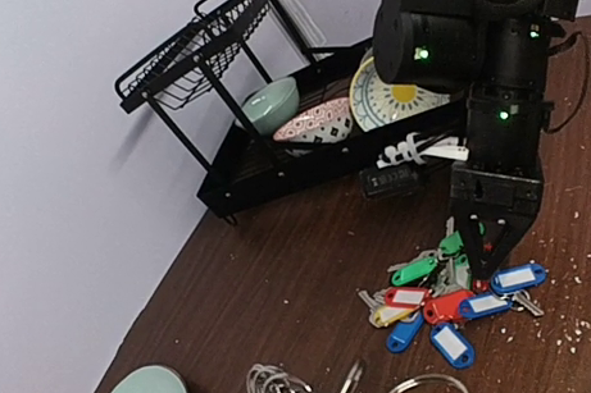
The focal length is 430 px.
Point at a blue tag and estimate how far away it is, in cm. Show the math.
Location: (404, 333)
Opposite edges: (392, 351), (418, 312)
Size in pixels = √((418 − 392)² + (351 − 312)²) = 47 px
Physical size ≈ 4.1 cm
Depth = focal length × physical size ÷ size in pixels = 430 × 4.1 ÷ 47 = 37.5 cm
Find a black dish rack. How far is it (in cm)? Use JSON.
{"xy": [148, 83], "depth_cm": 48.1}
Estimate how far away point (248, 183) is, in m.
0.572
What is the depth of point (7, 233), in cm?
49.0
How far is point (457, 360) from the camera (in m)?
0.323
